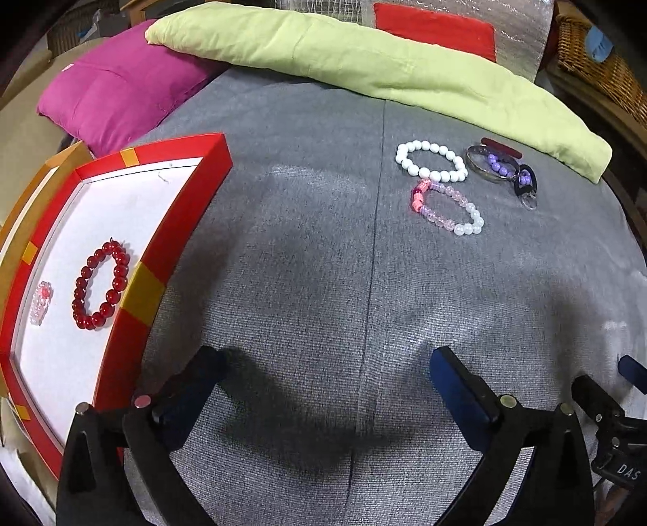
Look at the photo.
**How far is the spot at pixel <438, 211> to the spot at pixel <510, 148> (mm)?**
158

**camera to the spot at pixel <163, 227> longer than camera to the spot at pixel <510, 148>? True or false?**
false

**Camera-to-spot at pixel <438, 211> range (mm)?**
159

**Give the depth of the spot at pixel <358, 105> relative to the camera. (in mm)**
253

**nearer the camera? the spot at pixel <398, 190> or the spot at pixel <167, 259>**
spot at pixel <167, 259>

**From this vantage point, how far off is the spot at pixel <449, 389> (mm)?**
83

